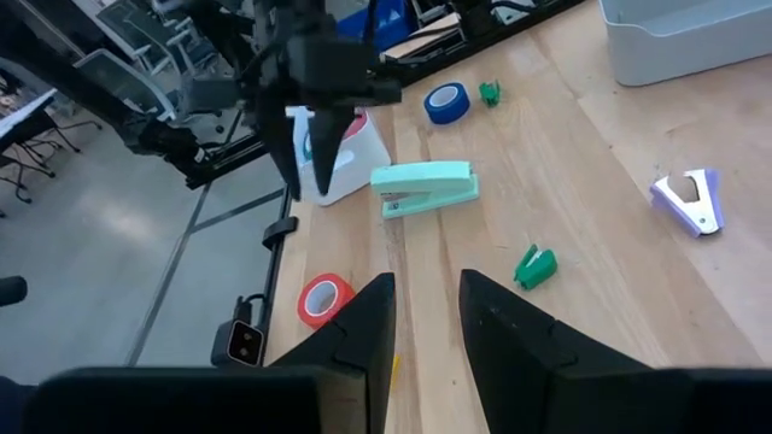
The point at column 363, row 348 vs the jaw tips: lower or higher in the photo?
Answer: lower
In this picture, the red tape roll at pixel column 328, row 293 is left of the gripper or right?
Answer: left
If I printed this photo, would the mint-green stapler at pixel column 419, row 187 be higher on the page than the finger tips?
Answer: yes
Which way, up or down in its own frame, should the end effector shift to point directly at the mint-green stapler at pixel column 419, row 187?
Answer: down
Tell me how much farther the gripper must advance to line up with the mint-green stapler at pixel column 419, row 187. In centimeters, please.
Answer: 32.4 cm
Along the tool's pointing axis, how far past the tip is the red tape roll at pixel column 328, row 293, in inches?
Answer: 11.3 in
